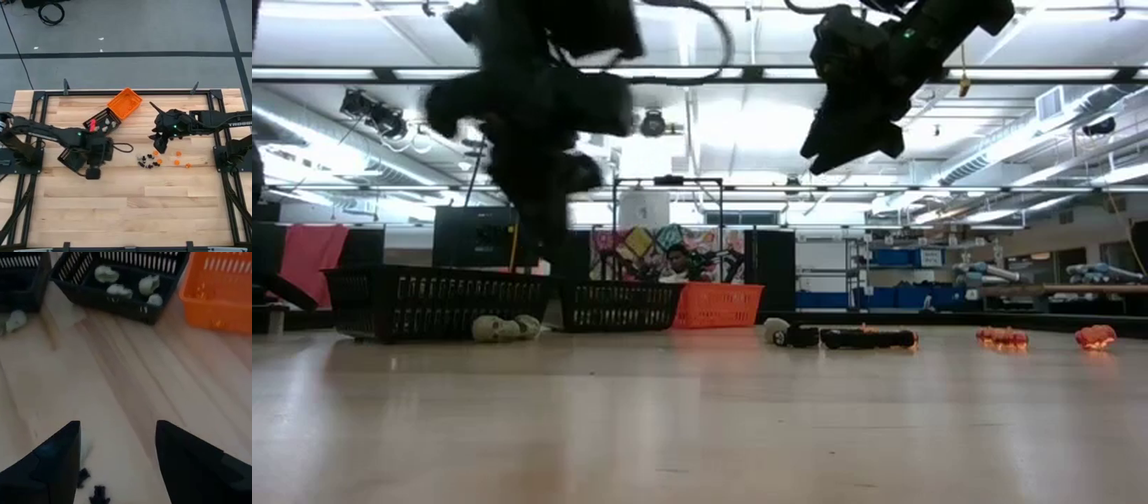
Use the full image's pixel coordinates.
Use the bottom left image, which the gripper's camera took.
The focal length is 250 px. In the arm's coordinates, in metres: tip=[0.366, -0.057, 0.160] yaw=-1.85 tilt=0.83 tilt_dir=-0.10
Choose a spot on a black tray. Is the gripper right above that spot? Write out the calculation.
Black tray: at (122, 280)
Spot straight below the gripper: (134, 477)
Offset right in the picture ≈ 0.001 m
Offset up in the picture ≈ 0.266 m
Picture right, in the arm's axes = (cos(yaw), sin(yaw)) = (cos(-1.85), sin(-1.85)) = (-0.276, -0.961)
Picture up, in the arm's axes = (-sin(yaw), cos(yaw)) = (0.961, -0.276)
Move = offset right × picture right + offset up × picture up = 0.001 × (-0.276, -0.961) + 0.266 × (0.961, -0.276) = (0.255, -0.074) m
New position = tip + move = (0.366, -0.057) + (0.255, -0.074) = (0.621, -0.131) m
Distance to move = √(0.255² + (-0.074)²) = 0.266 m
Lined up (within 0.02 m)? 0.266 ≥ 0.02, so no
